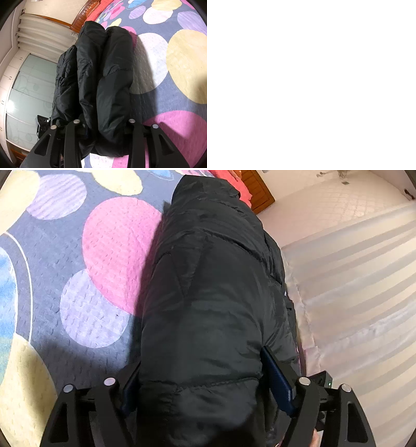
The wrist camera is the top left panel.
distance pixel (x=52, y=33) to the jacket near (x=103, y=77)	88.8 inches
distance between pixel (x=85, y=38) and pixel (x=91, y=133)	5.8 inches
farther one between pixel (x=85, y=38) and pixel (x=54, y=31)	pixel (x=54, y=31)
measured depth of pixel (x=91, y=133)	3.4 inches
